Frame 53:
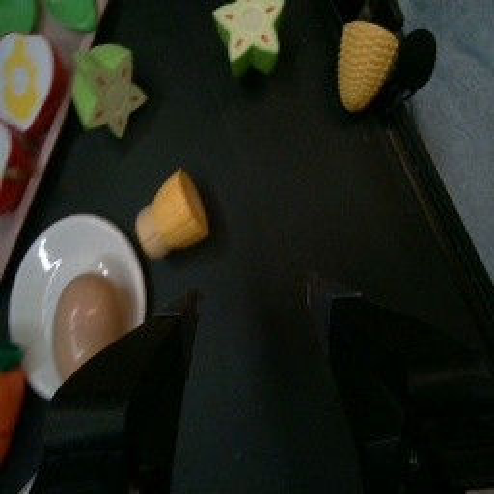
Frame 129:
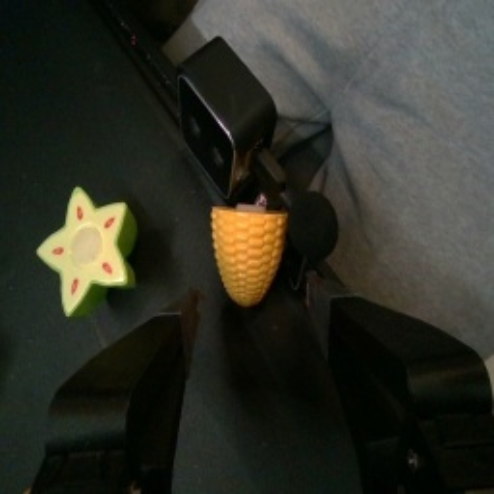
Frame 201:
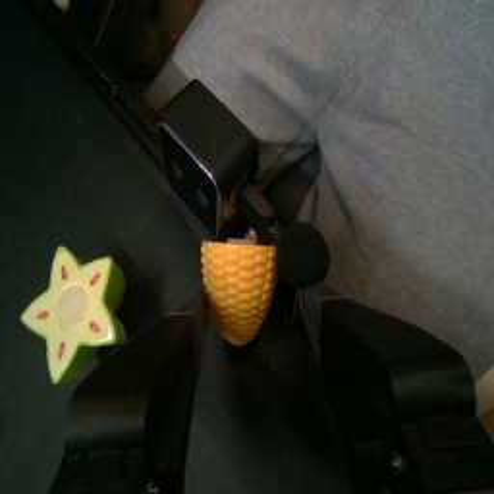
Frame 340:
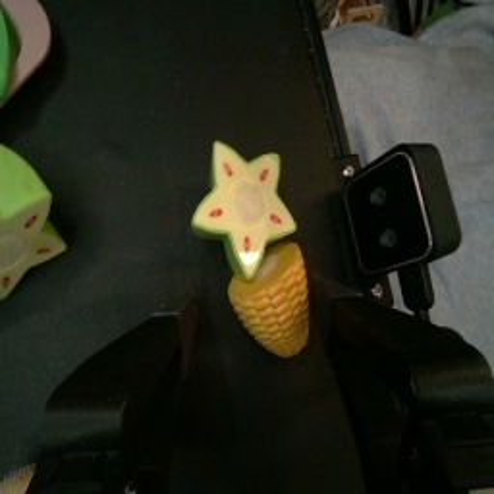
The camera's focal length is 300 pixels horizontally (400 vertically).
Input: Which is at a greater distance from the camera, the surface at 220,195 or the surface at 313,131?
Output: surface at 313,131
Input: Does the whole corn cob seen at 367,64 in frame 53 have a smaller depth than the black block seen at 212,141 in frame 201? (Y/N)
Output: N
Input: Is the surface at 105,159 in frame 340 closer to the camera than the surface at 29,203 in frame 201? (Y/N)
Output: Y
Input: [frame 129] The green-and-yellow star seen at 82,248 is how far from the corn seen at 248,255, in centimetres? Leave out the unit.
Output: 8.8
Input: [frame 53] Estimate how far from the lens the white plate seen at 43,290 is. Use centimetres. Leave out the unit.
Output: 23.3
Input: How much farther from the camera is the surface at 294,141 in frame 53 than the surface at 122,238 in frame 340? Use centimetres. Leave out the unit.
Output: 7.6
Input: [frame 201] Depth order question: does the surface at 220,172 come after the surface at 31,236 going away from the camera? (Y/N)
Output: N
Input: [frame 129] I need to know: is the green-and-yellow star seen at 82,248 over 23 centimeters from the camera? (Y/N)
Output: N
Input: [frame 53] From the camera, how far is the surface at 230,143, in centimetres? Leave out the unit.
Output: 23.5
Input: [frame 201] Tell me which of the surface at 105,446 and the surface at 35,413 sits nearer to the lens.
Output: surface at 105,446
